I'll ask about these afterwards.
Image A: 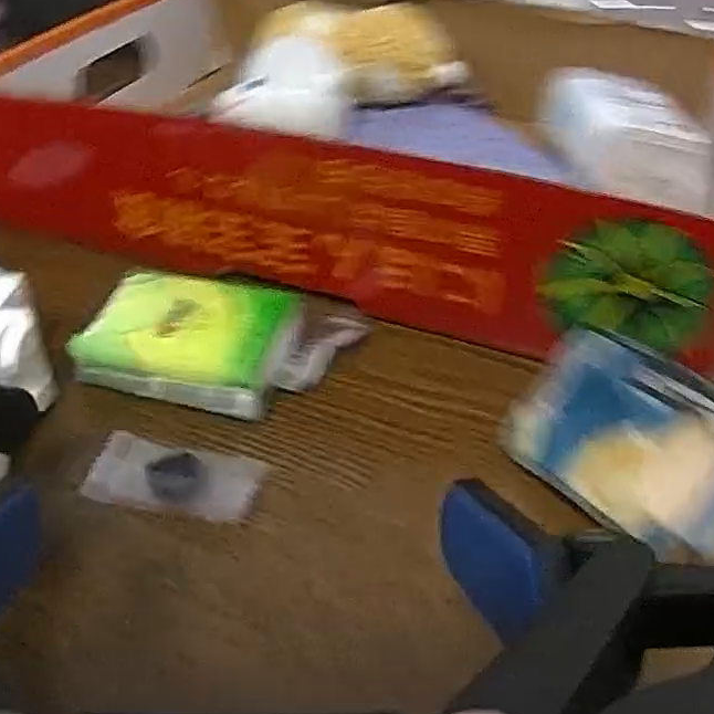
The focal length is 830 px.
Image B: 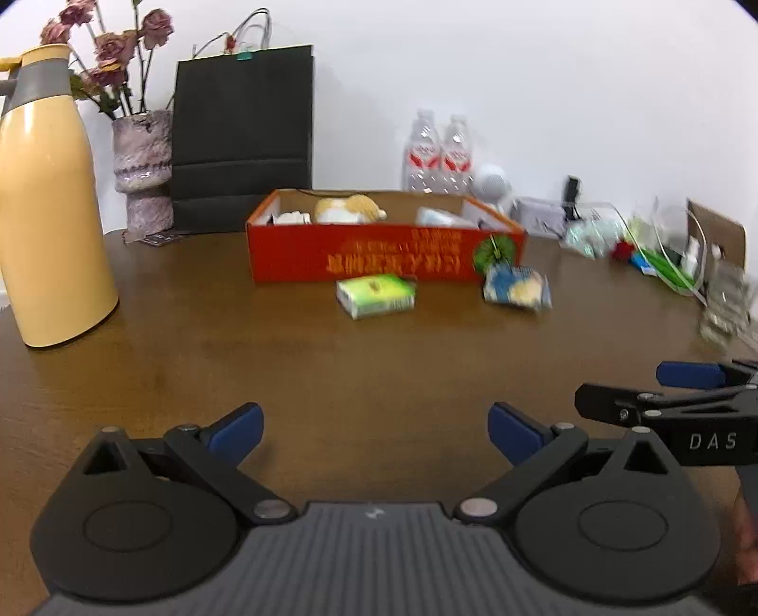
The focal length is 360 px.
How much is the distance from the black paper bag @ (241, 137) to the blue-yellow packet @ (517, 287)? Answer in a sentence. The segment joining the black paper bag @ (241, 137) and the blue-yellow packet @ (517, 287) has a length of 47.5 cm.
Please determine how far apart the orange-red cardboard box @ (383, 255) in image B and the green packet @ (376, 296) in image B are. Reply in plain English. Straight-line distance, the orange-red cardboard box @ (383, 255) in image B to the green packet @ (376, 296) in image B: 7.0 cm.
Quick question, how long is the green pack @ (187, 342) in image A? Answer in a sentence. The estimate for the length of the green pack @ (187, 342) in image A is 6.7 cm.
